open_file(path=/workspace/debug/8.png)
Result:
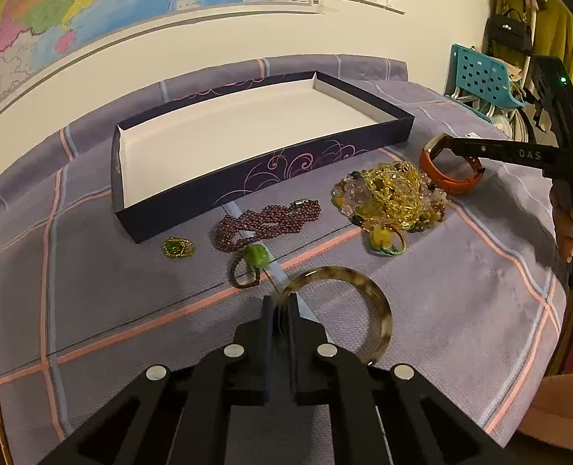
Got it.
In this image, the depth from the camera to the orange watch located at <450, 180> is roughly 19 centimeters.
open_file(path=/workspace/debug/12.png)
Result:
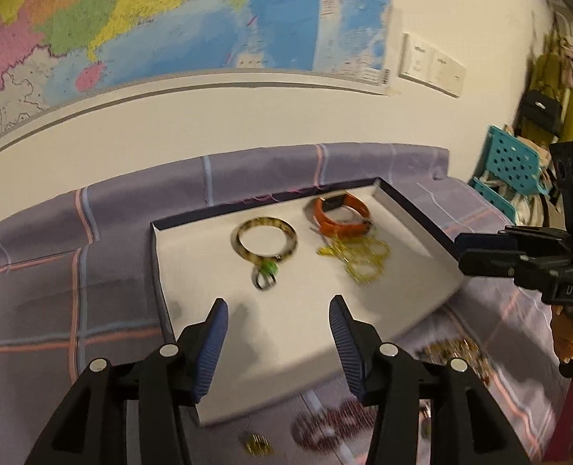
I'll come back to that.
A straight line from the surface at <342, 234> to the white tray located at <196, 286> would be 16 centimeters long.
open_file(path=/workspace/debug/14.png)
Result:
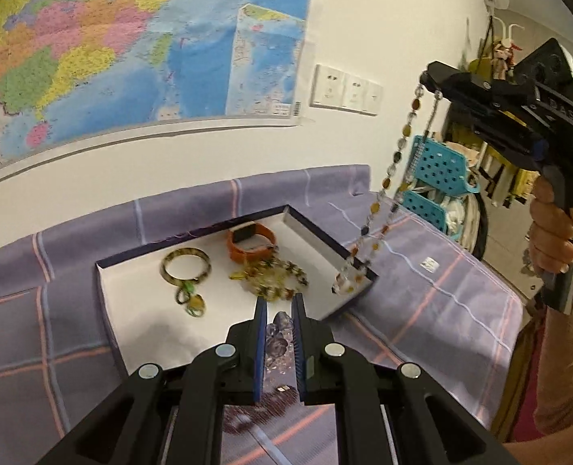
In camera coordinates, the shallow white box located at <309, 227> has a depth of 38 centimeters.
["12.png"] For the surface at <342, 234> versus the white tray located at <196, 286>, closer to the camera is the white tray located at <196, 286>.
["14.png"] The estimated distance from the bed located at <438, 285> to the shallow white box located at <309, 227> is 24 centimeters.
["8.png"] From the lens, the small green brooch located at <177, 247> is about 15 centimeters away.
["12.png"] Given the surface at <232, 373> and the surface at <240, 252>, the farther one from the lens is the surface at <240, 252>.
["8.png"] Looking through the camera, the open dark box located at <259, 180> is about 18 centimeters away.
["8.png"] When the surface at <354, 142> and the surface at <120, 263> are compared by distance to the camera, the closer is the surface at <120, 263>.
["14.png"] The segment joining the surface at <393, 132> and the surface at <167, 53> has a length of 67 centimeters.
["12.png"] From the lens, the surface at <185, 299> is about 19 centimeters away.
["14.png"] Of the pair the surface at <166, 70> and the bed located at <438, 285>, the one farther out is the bed located at <438, 285>.
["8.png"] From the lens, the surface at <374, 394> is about 6 centimeters away.
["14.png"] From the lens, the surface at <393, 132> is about 68 centimeters away.
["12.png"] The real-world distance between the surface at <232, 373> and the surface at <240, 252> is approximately 12 centimeters.
